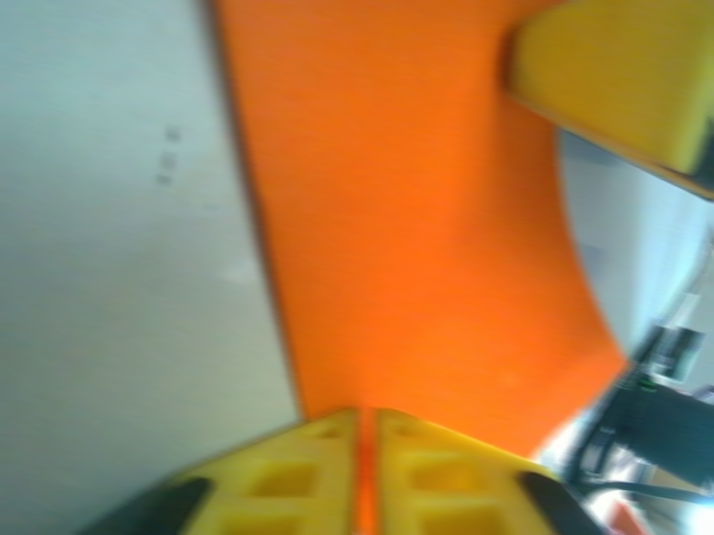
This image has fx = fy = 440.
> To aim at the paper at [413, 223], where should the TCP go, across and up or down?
Right: 0.4 in, up: 1.6 in
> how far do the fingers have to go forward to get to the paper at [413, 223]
0.7 in
